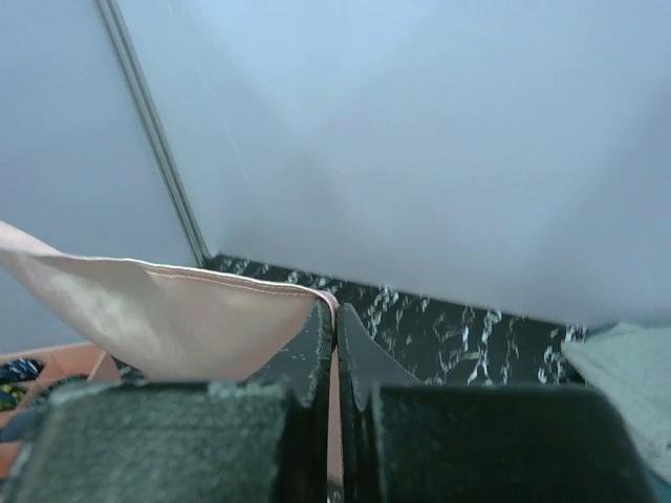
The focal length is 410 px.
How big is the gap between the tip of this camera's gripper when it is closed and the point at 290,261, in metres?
0.85

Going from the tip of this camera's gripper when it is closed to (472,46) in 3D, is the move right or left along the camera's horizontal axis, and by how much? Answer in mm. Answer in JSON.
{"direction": "right", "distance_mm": 185}

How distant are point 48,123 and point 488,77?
2.542ft

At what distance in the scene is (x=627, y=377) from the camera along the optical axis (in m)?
0.56

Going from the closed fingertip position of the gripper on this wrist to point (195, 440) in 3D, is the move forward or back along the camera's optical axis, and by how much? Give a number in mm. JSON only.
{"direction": "back", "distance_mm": 118}

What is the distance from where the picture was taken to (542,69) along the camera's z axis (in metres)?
0.54

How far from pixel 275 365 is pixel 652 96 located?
615mm

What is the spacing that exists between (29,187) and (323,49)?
0.59m

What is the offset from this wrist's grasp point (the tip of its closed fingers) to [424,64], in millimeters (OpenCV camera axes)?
(126, -303, 454)

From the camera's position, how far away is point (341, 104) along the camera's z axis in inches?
27.52

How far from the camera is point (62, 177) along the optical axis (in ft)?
2.61

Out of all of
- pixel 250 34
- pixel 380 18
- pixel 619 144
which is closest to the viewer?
pixel 619 144

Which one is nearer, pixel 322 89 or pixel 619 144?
pixel 619 144

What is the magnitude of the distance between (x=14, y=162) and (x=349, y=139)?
1.966 feet

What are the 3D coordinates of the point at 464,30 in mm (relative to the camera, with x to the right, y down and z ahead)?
(171, -308, 555)

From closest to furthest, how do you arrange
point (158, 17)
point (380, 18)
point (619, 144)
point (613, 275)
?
point (619, 144), point (380, 18), point (613, 275), point (158, 17)

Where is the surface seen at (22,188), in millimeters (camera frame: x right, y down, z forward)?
(-579, -124, 740)

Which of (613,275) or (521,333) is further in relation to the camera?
(521,333)

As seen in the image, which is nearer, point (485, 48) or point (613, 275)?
point (485, 48)

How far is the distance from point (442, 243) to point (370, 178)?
0.591 feet

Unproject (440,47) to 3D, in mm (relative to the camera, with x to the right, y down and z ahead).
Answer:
(144, -297, 580)

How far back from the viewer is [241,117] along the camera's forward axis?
0.82m

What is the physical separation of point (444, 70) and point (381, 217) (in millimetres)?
290

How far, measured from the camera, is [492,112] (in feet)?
1.96

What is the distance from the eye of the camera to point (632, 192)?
0.57 m

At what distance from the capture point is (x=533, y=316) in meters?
0.76

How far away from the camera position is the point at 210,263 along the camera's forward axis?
42.56 inches
